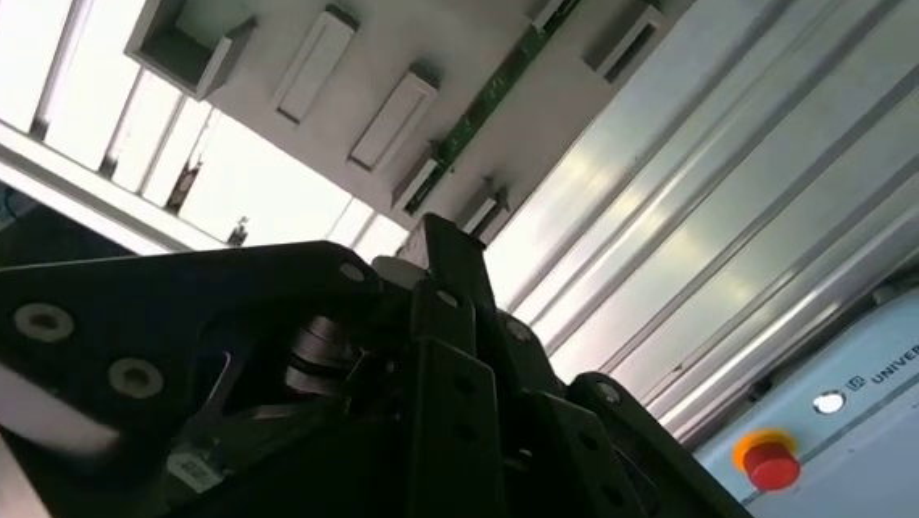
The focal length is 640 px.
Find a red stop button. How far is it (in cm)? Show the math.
Position in the image: (769, 463)
Edge pixels: (772, 442), (772, 491)
Span in pixels = 491 - 442 = 49 px
True span ≈ 2.9 cm
Depth = focal length * true span / span in pixels = 640 * 2.9 / 49 = 37.9 cm
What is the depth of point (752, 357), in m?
0.398
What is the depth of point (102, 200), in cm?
36.8
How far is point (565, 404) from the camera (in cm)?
10.4
